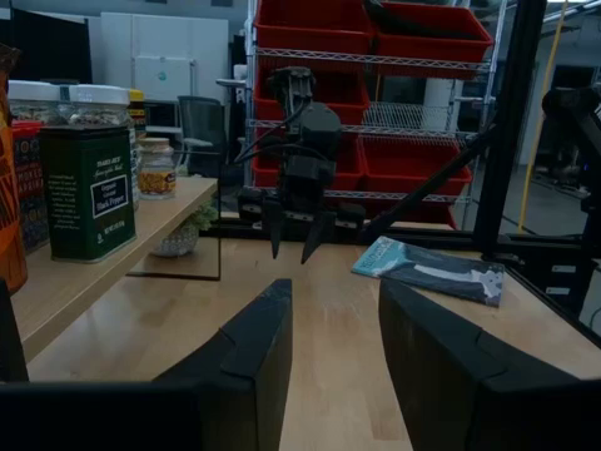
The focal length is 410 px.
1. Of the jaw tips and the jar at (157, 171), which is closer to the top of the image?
the jar at (157, 171)
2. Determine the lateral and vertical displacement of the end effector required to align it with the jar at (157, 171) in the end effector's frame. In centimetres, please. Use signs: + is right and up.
[-15.8, -2.7]
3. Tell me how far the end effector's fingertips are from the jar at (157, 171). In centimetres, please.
34.2
